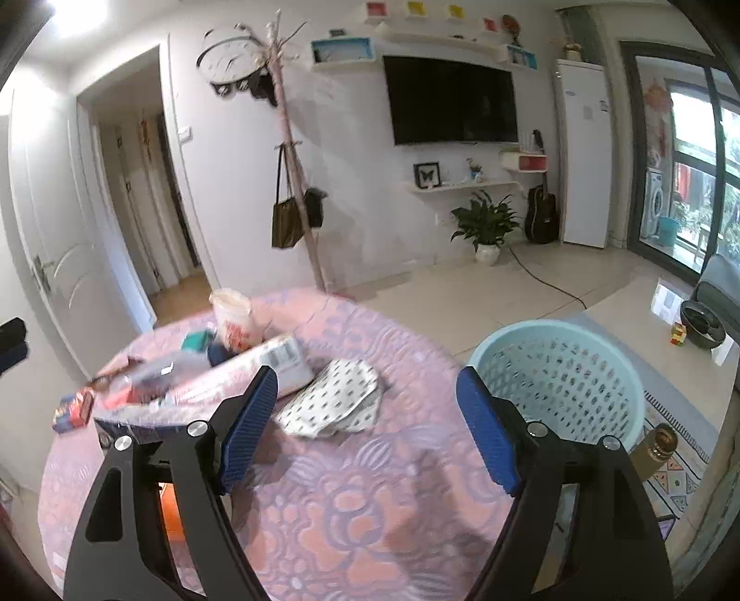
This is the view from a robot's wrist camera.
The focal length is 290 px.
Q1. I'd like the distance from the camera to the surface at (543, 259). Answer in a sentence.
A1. The surface at (543, 259) is at a depth of 2.0 m.

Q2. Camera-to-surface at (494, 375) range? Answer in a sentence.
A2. Measured from the camera, the surface at (494, 375) is 0.4 m away.

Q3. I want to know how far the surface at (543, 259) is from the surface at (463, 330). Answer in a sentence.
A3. Going straight from the surface at (543, 259) to the surface at (463, 330) covers 1.2 m.

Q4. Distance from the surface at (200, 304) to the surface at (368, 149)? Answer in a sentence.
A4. The vector from the surface at (368, 149) to the surface at (200, 304) has a length of 1.9 m.

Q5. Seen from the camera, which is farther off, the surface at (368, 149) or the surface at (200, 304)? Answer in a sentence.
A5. From the camera's viewpoint, the farther of the surface at (368, 149) and the surface at (200, 304) is the surface at (200, 304).

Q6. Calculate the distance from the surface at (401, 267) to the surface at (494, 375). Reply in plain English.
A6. Straight-line distance, the surface at (401, 267) to the surface at (494, 375): 1.7 m.

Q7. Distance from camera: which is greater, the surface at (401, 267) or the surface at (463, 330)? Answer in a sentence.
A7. Out of the surface at (401, 267) and the surface at (463, 330), the one further from the camera is the surface at (401, 267).

